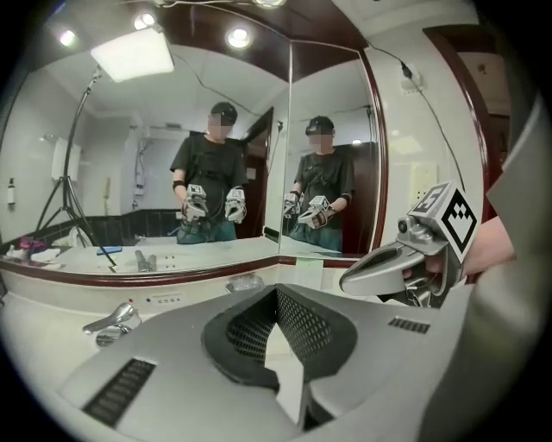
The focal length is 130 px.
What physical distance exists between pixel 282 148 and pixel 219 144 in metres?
0.439

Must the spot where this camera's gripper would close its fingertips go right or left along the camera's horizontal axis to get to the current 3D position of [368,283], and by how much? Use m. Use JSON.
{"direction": "right", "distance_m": 0.096}

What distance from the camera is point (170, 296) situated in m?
0.268

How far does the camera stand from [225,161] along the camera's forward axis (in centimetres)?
83.2

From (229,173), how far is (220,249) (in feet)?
1.731

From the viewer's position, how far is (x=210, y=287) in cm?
32.8

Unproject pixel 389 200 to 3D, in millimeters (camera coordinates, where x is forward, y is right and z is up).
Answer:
(379, 428, 68)

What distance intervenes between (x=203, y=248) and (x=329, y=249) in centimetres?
89.9

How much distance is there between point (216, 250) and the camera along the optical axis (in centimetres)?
78.4

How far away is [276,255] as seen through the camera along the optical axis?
448 mm

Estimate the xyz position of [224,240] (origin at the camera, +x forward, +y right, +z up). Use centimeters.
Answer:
(93.8, -36.0, -16.0)

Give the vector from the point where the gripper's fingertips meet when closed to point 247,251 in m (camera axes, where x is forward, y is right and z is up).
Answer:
(0.701, -0.165, -0.155)

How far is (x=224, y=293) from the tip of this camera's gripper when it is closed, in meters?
0.337

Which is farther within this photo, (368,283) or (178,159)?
(178,159)

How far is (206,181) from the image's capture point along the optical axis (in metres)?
0.796

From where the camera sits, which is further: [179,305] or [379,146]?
[379,146]

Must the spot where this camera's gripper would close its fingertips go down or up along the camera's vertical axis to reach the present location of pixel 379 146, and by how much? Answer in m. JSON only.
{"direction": "up", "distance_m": 0.328}

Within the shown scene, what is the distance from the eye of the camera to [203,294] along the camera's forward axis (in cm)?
32.1

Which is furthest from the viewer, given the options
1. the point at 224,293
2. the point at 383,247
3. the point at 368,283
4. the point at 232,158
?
the point at 232,158

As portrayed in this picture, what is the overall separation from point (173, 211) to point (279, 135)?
83.07 inches

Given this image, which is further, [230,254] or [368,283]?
[230,254]

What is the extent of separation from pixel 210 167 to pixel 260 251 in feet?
2.120

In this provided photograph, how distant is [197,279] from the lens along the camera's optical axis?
1.000 feet

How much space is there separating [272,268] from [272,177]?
0.711m

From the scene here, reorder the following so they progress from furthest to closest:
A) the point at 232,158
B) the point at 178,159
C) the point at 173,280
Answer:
the point at 232,158
the point at 178,159
the point at 173,280

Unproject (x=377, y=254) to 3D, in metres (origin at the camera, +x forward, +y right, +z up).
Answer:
(0.162, 0.158, -0.053)

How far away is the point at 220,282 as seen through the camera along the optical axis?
344mm
